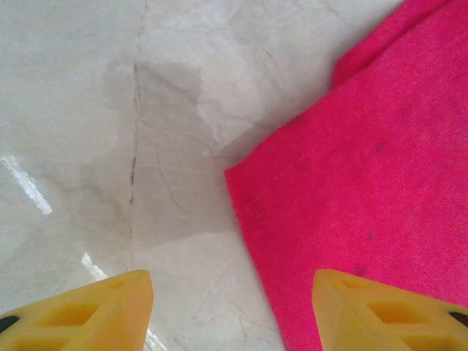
(1) Tell me the along-axis distance from the gripper's tips to the red cloth at column 355, row 189. No need to be exact.
Solution: 42 millimetres
(2) up or down in the picture so the gripper points at the red cloth at column 355, row 189
Solution: up
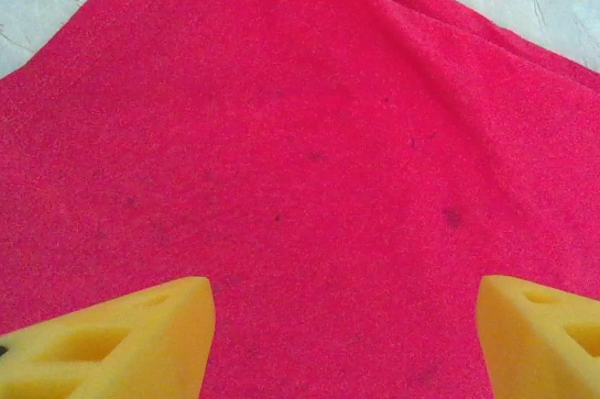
(3) Tell me the along-axis distance from the gripper's tips to the red cloth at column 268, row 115. No need to be exact.
Solution: 118 millimetres
